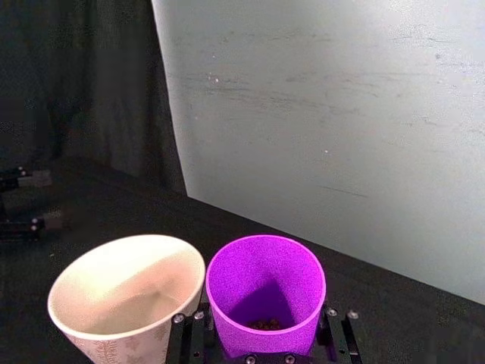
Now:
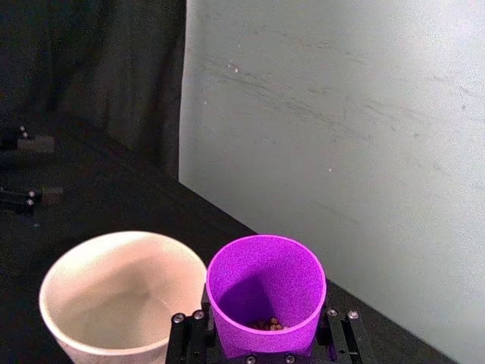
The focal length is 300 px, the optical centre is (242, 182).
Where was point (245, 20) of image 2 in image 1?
[213, 31]
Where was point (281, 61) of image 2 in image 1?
[255, 60]
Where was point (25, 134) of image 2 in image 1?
[23, 172]
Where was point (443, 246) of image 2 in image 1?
[456, 198]
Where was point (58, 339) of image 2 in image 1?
[67, 334]
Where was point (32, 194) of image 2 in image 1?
[35, 221]
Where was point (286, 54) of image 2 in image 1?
[257, 52]
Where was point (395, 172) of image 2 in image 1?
[389, 137]
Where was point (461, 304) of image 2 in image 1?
out of view
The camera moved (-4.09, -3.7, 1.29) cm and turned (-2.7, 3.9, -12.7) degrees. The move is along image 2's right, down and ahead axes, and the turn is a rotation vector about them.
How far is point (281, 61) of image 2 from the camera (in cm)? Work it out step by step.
Same point in image 1: (255, 60)
Lens distortion: small
With the camera's turn undone = (255, 60) rotated by (2.7, -3.9, 12.7) degrees = (263, 48)
Parallax in x = 263 - 281 = -18 px
Pixels from centre = 263 - 242 = 21 px
Depth = (focal length * move right - pixels from centre * move ahead) / parallax = (300 * (-4.09) - 21 * 1.29) / (-18) = (-1227 - 27.09) / (-18) = -1254.09 / (-18) = 69.7 cm
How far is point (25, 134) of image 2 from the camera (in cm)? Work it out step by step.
Same point in image 1: (23, 172)
Lens distortion: small
With the camera's turn undone = (23, 172) rotated by (2.7, -3.9, 12.7) degrees = (-2, 104)
Parallax in y = 104 - 134 = -30 px
Pixels from centre = 104 - 182 = -78 px
Depth = (focal length * move down - pixels from centre * move ahead) / parallax = (300 * (-3.7) - (-78) * 1.29) / (-30) = (-1110 - (-100.62)) / (-30) = -1009.38 / (-30) = 33.6 cm
